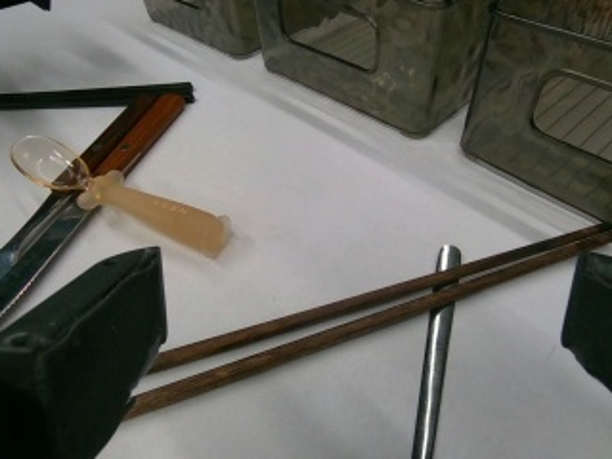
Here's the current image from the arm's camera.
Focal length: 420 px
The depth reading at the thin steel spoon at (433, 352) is sixteen centimetres.
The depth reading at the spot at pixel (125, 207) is twenty-one centimetres.
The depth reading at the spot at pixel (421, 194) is twenty-one centimetres.
